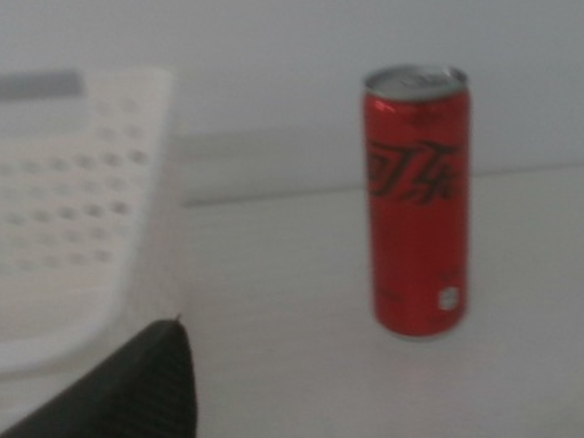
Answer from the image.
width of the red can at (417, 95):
5 cm
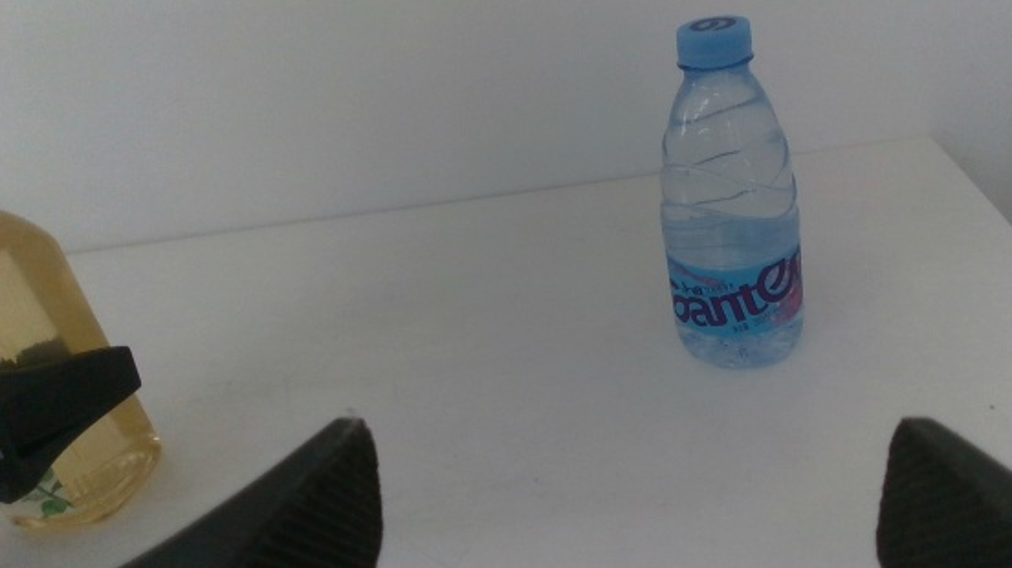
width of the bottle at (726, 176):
6 cm
